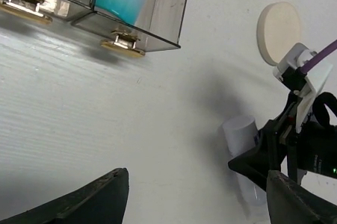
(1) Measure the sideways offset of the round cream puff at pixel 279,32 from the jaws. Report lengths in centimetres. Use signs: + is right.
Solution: 10.9
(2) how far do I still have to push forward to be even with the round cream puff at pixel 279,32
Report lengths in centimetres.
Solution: 31.0
